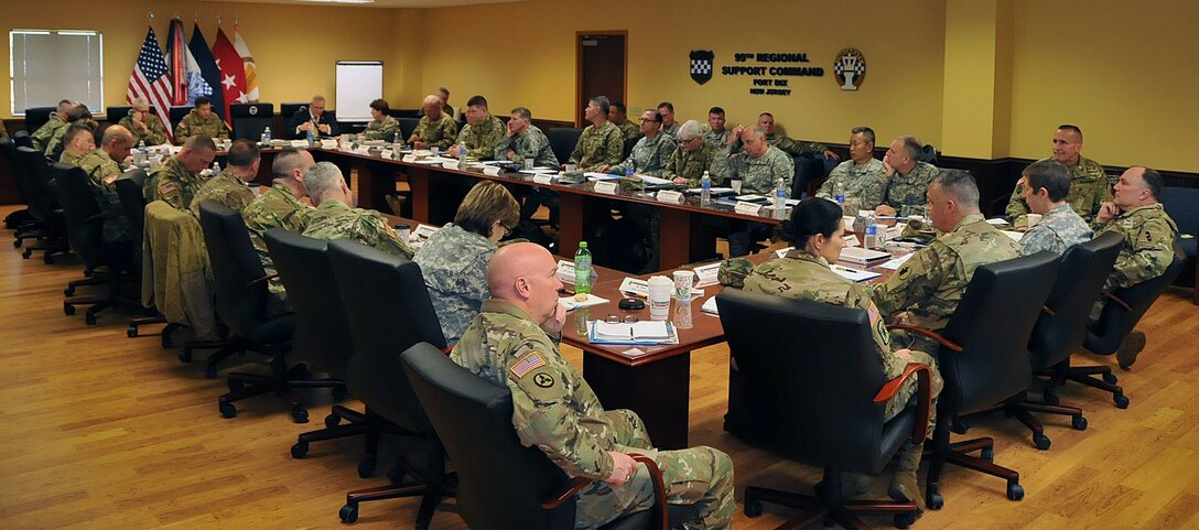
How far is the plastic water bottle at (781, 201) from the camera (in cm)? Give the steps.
Edges: (780, 177), (779, 219)
True size ~ 25.3 cm
Size in pixels = sqrt((780 - 779)**2 + (219 - 177)**2) = 42 px
Focal length ~ 1120 px
Distance = focal length * true size / size in pixels = 1120 * 25.3 / 42 = 674.7 cm
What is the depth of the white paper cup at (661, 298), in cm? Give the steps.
Edges: (661, 275), (660, 320)
True size ~ 16.0 cm
Size in pixels = sqrt((661 - 660)**2 + (320 - 275)**2) = 45 px
Distance = focal length * true size / size in pixels = 1120 * 16.0 / 45 = 398.2 cm
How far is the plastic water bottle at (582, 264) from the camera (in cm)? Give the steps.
Edges: (583, 240), (583, 294)
True size ~ 21.0 cm
Size in pixels = 294 - 240 = 54 px
Distance = focal length * true size / size in pixels = 1120 * 21.0 / 54 = 435.6 cm
